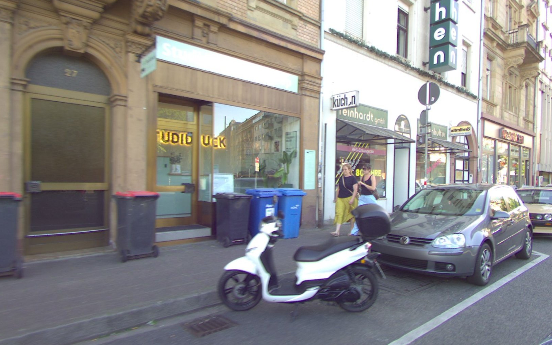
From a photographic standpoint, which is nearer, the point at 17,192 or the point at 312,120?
the point at 17,192

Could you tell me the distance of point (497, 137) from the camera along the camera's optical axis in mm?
18440

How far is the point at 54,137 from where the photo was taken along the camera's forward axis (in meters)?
5.50

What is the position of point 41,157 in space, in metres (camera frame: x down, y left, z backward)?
(-0.23, 3.74, -5.40)

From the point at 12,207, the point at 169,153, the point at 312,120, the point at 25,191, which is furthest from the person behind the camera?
the point at 312,120

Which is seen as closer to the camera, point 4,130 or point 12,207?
point 12,207

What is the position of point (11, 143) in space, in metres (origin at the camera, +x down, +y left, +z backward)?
(-0.39, 3.80, -4.85)

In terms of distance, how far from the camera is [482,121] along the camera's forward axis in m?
16.6

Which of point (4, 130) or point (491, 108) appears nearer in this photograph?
point (4, 130)

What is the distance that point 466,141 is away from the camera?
16072 mm

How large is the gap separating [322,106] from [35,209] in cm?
660

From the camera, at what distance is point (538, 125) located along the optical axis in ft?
77.1

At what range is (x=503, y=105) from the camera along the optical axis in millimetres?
18989

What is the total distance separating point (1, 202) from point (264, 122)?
7.30 metres

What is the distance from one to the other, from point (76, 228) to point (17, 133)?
1.70m

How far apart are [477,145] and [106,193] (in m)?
16.6

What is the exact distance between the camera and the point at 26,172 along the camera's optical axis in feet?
17.2

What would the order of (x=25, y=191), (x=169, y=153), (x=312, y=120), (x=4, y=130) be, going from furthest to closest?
1. (x=312, y=120)
2. (x=169, y=153)
3. (x=25, y=191)
4. (x=4, y=130)

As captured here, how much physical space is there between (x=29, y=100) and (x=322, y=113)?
20.6ft

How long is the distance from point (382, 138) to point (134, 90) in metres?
8.27

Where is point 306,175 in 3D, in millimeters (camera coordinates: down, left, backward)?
(72, -794, -8770)

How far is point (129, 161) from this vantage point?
5862 millimetres

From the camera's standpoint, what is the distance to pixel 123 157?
5878 millimetres
